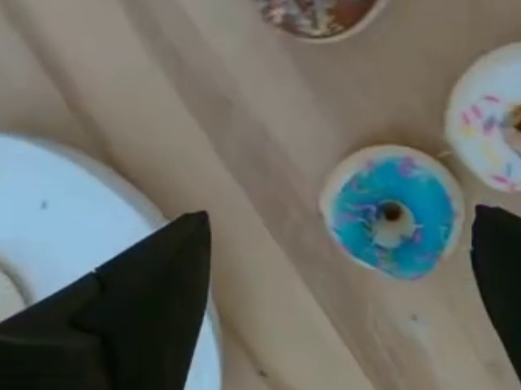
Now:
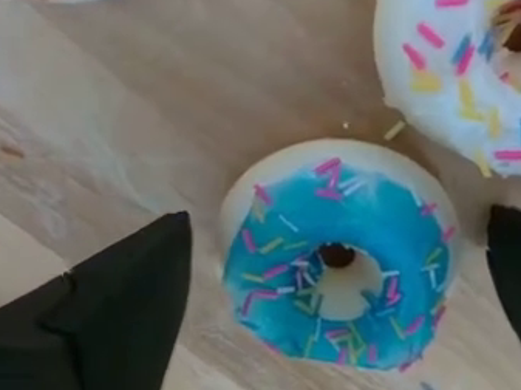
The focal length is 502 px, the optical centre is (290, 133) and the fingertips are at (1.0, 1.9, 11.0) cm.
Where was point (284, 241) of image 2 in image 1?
[372, 191]
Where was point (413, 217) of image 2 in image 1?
[440, 200]
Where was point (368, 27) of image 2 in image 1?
[446, 96]
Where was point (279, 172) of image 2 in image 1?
[378, 155]
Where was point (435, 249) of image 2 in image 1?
[447, 219]
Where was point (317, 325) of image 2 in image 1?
[371, 244]
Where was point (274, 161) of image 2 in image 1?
[376, 150]
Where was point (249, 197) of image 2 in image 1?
[362, 163]
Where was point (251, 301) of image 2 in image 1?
[343, 218]
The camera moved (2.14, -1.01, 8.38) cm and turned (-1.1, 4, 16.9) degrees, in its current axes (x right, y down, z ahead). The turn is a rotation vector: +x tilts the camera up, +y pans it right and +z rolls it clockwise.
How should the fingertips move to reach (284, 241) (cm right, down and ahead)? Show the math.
Match in image 1: (372, 191)
Lens distortion: small
Corrected for the turn = (372, 191) rotated by (1.1, -4, -16.9) degrees = (348, 160)
Shift in y = 160 - 241 = -81 px
Pixels from centre = 160 - 133 = 27 px
Depth = (focal length · move down - pixels from centre · move ahead) / shift = (502 · (-1.01) - 27 · 8.38) / (-81) = (-507.02 - 226.26) / (-81) = -733.28 / (-81) = 9.1 cm
Right of the camera = (x - centre x) · depth / focal length = (284 - 290) · 9.1 / 502 = -0.1 cm
Down from the camera = (y - centre y) · depth / focal length = (241 - 133) · 9.1 / 502 = 2.0 cm
From the fingertips = (right, down, depth) - fingertips = (-0.1, 2.0, 9.1) - (1.0, 1.9, 11.0) = (-1.1, 0.1, -1.9) cm
Would closing now pinch that exact spot? yes
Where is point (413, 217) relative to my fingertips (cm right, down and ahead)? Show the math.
Match in image 1: (440, 200)
Lens distortion: small
Corrected for the turn = (440, 200) rotated by (1.1, -4, -16.9) degrees = (414, 149)
Shift in y = 149 - 217 = -68 px
Pixels from centre = 149 - 133 = 16 px
Depth = (focal length · move down - pixels from centre · move ahead) / shift = (502 · (-1.01) - 16 · 8.38) / (-68) = (-507.02 - 134.08) / (-68) = -641.1 / (-68) = 9.4 cm
Right of the camera = (x - centre x) · depth / focal length = (413 - 290) · 9.4 / 502 = 2.3 cm
Down from the camera = (y - centre y) · depth / focal length = (217 - 133) · 9.4 / 502 = 1.6 cm
From the fingertips = (right, down, depth) - fingertips = (2.3, 1.6, 9.4) - (1.0, 1.9, 11.0) = (1.3, -0.3, -1.6) cm
Would closing now pinch that exact spot? yes
